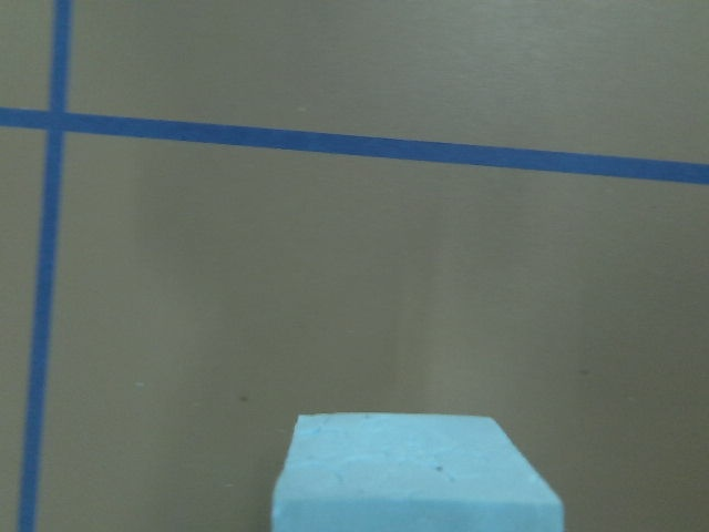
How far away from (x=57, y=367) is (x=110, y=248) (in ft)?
0.227

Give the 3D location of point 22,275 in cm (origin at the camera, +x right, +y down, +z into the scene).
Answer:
(-17.5, 0.6, 26.9)

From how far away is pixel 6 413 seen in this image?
0.887ft

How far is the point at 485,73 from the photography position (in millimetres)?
255

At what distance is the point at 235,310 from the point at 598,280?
0.184 meters

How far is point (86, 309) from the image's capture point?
267mm

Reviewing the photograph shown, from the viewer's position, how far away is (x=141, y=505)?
0.268 metres

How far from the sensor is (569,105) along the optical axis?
0.254 metres

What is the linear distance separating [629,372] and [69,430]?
29.0cm

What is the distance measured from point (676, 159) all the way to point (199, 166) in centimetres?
23.9

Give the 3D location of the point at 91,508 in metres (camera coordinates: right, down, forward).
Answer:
(-0.139, 0.129, 0.269)

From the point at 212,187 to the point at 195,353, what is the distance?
0.086 meters

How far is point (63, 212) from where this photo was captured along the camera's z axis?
267 mm

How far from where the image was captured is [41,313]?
26.8cm

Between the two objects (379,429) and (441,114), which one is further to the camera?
(441,114)

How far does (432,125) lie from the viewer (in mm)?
257

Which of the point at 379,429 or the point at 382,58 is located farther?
the point at 382,58

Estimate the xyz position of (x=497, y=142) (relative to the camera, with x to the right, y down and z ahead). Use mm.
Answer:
(72, -61, 256)

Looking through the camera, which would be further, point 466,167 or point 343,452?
point 466,167

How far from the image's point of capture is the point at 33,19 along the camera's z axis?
26.5 cm

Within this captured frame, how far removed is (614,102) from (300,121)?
156 millimetres
